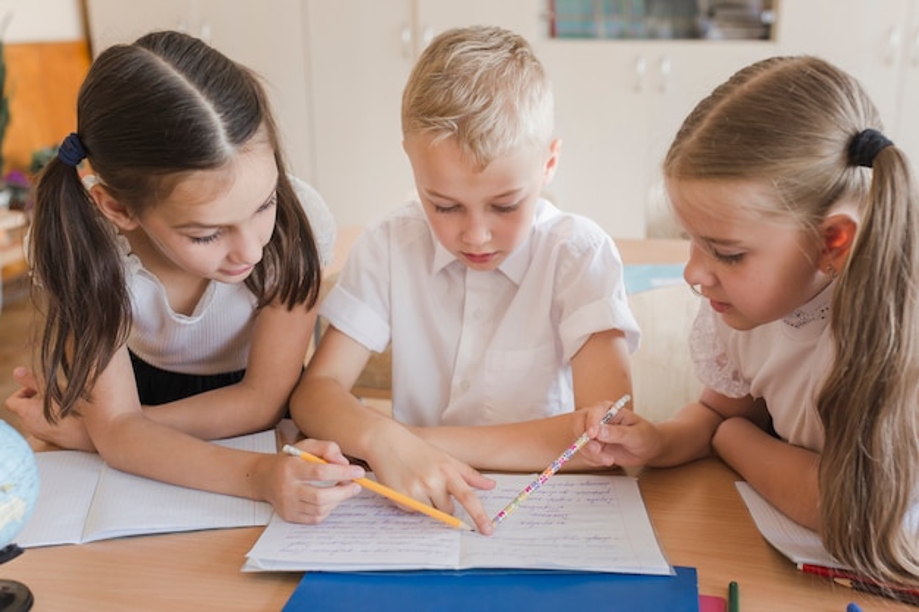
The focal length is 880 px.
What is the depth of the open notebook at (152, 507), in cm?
95.9
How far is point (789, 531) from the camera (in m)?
0.877
